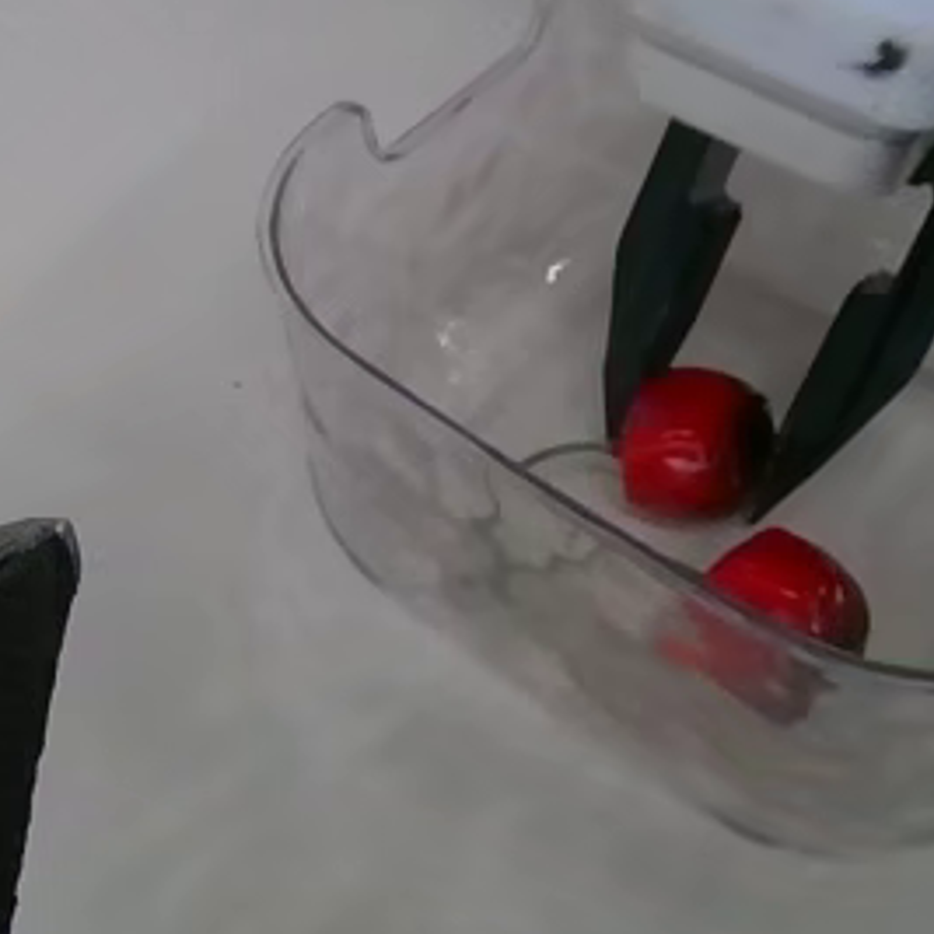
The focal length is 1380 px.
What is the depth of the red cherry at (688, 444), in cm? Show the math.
Physical size ~ 2.8 cm
Endpoints: (620, 444), (767, 444)
Apparent size = 767 - 620 = 147 px
Depth = focal length * physical size / apparent size = 1380 * 2.8 / 147 = 26.3 cm
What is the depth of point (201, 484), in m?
0.268
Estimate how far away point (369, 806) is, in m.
0.230
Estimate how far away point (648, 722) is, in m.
0.240
